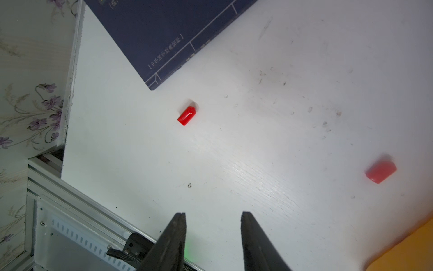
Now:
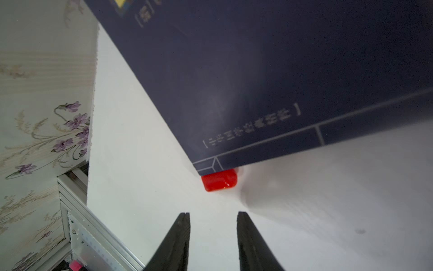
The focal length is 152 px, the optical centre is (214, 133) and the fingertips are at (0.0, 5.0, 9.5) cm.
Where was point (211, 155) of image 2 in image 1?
[154, 73]
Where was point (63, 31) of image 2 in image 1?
[49, 26]
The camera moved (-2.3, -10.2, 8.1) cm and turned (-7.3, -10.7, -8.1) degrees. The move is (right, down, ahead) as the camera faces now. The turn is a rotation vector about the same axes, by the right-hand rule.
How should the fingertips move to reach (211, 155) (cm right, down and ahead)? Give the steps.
Match in image 1: (154, 73)
Lens distortion: small
With the camera's turn undone = (154, 73) rotated by (7.3, 10.7, 8.1) degrees = (192, 47)
Shift in y = 47 - 155 = -108 px
Pixels from centre = 47 - 133 = -86 px
Depth = (focal length * move down - pixels from centre * move ahead) / shift = (152 * (-10.2) - (-86) * 8.1) / (-108) = (-1550.4 - (-696.6)) / (-108) = -853.8 / (-108) = 7.9 cm
Right of the camera = (x - centre x) * depth / focal length = (211 - 214) * 7.9 / 152 = -0.2 cm
Down from the camera = (y - centre y) * depth / focal length = (155 - 133) * 7.9 / 152 = 1.1 cm
From the fingertips = (right, down, depth) - fingertips = (-0.2, 1.1, 7.9) - (0.0, 5.0, 9.5) = (-0.2, -3.9, -1.6) cm
Would the fingertips close on that exact spot? no
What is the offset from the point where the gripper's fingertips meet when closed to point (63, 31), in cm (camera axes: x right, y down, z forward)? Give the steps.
Match in image 1: (49, 26)
Lens distortion: small
With the camera's turn undone = (49, 26) rotated by (7.3, 10.7, 8.1) degrees = (104, -5)
Shift in x = 104 - 63 = 41 px
Pixels from centre = 104 - 214 = -110 px
Depth = (focal length * move right - pixels from centre * move ahead) / shift = (152 * (-2.3) - (-110) * 8.1) / 41 = (-349.6 - (-891)) / 41 = 541.4 / 41 = 13.2 cm
Right of the camera ≈ -13.2 cm
Down from the camera ≈ -8.3 cm
From the fingertips = (right, down, depth) - fingertips = (-13.2, -8.3, 13.2) - (0.0, 5.0, 9.5) = (-13.2, -13.3, 3.7) cm
Would the fingertips close on that exact spot? no
